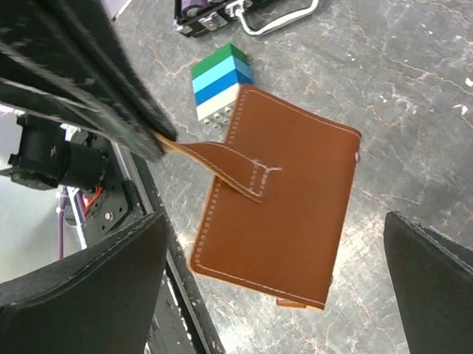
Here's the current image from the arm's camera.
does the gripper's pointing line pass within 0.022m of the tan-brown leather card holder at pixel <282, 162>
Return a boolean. false
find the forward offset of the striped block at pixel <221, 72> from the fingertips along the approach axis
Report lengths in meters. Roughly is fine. approximately 0.31m
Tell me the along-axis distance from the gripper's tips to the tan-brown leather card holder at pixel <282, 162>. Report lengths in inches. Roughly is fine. approximately 2in
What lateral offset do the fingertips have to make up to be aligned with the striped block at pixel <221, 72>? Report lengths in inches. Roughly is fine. left 3in
